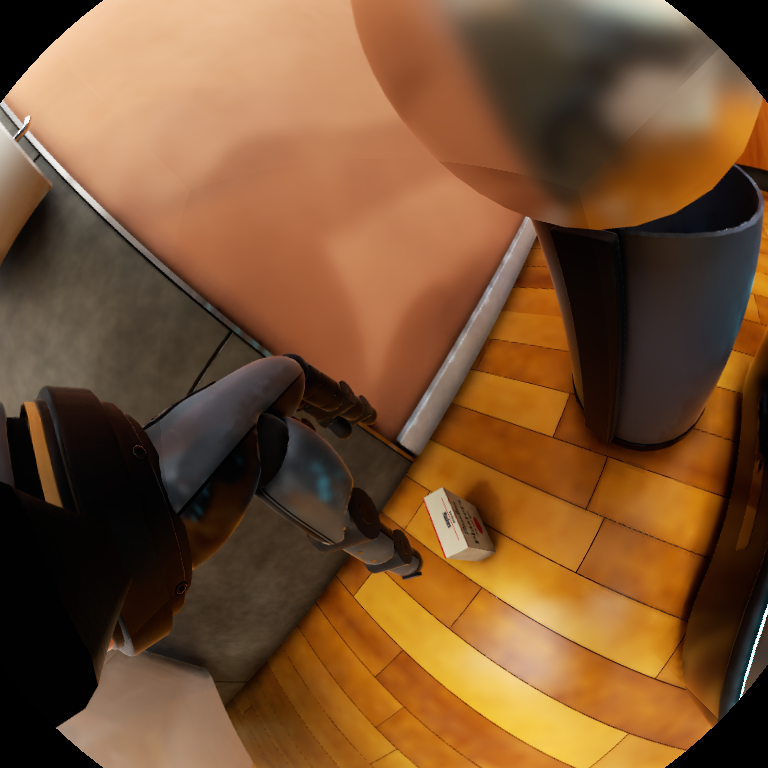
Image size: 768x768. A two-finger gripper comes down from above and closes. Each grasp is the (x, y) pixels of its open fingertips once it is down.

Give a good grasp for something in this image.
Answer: [[453, 565], [456, 488]]

